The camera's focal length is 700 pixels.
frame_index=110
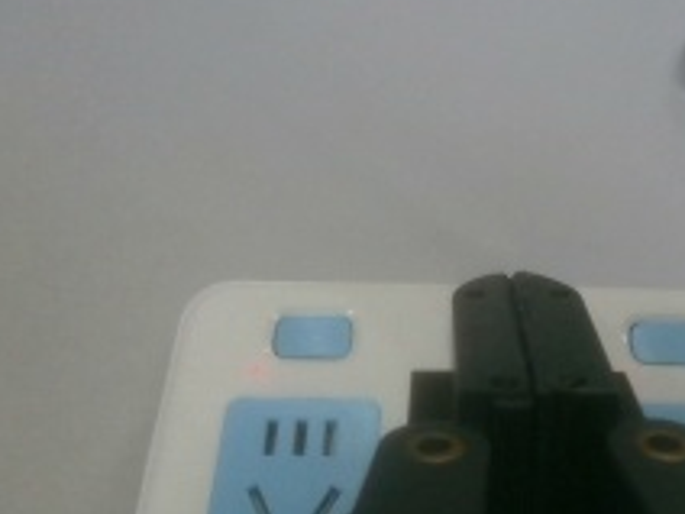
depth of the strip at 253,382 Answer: 16.2 centimetres
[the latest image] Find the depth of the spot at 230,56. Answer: 26.7 centimetres
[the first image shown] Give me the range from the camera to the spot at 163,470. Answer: 15.3 centimetres
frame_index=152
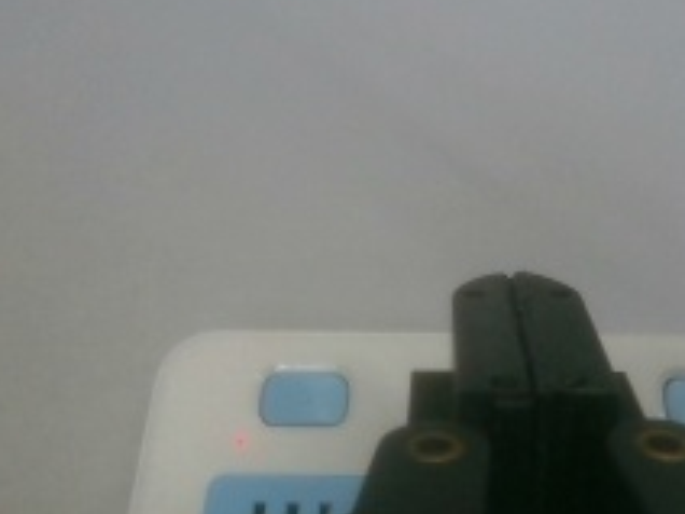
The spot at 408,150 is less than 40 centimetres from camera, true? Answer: Yes
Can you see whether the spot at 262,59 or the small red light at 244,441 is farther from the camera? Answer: The spot at 262,59
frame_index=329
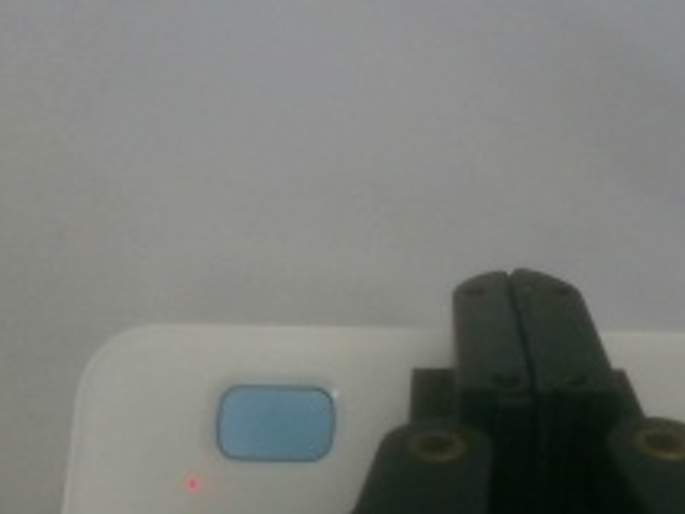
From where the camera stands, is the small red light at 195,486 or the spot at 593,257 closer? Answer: The small red light at 195,486
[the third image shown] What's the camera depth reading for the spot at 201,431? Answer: 11.3 centimetres
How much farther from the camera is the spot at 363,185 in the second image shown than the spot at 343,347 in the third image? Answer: 9.4 centimetres
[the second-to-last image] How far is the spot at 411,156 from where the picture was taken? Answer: 21.1 centimetres
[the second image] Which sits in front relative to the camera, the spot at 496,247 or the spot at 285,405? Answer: The spot at 285,405
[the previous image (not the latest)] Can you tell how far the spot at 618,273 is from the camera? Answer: 18.5 centimetres
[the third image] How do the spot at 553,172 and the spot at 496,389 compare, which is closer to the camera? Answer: The spot at 496,389
